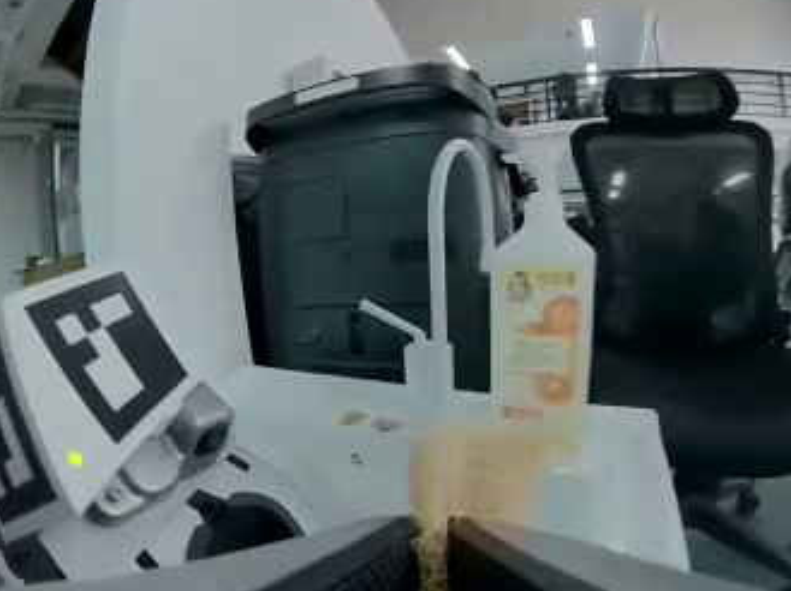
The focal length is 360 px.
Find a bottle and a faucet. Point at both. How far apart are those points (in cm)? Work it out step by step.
Bottle: at (546, 270), depth ≈ 31.7 cm
Faucet: at (429, 359), depth ≈ 40.0 cm
Difference in the image plane ≈ 13.8 cm
Depth difference = 40.0 − 31.7 = 8.3 cm
Total distance = √(difference in the image plane² + depth difference²) = √(13.8² + 8.3²) = 16.1 cm
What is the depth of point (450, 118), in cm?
61.0
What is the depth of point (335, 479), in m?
0.466
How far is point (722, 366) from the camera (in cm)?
63.3
